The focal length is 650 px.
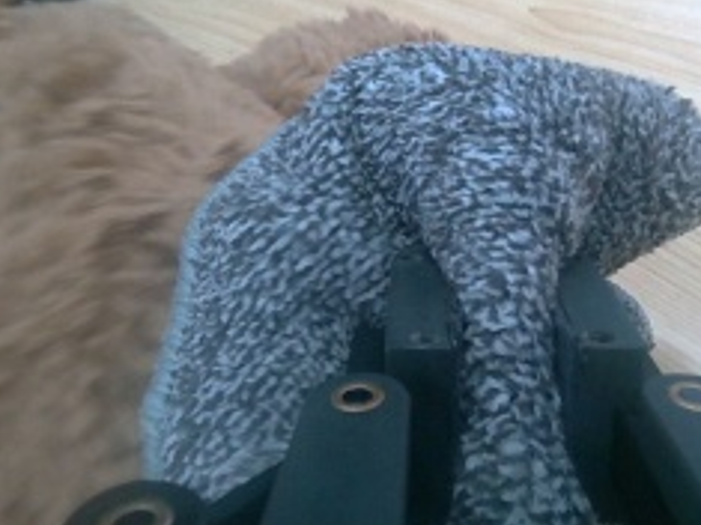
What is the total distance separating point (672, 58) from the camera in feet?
0.778

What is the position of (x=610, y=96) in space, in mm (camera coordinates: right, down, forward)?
(42, -27, 101)

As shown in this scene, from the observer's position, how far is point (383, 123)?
0.319 feet

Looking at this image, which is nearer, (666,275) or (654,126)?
(654,126)

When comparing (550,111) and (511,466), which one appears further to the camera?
(550,111)

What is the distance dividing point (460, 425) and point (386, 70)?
0.055 metres

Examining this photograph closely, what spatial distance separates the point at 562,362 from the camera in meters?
0.078

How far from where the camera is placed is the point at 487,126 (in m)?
0.093

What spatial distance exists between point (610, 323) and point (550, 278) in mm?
11

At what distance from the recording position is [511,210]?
8.7cm

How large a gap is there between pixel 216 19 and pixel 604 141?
337 millimetres

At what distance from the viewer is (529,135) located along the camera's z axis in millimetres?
92

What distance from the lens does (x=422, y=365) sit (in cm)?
7.5

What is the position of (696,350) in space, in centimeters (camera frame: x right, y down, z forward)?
(9.8, 2.5, 17.2)

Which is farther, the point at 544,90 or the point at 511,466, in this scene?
the point at 544,90

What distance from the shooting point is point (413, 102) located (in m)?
0.097

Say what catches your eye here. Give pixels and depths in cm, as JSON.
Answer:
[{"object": "grey knitted sock", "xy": [502, 168], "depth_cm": 9.0}]

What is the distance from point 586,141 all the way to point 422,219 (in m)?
0.029
